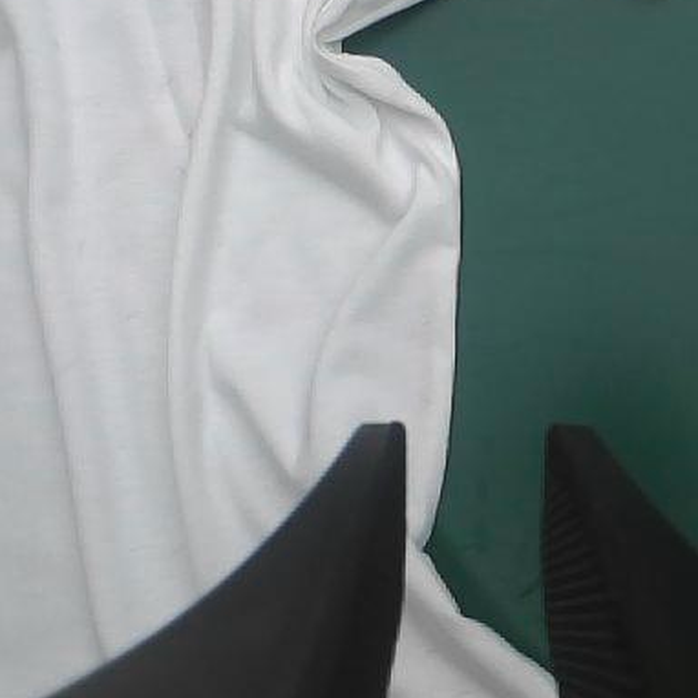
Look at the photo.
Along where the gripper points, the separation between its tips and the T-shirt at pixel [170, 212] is 22.7 cm.
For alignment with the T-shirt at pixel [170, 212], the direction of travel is left.
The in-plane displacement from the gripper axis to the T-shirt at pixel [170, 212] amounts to 11.5 cm to the left and 3.6 cm down.
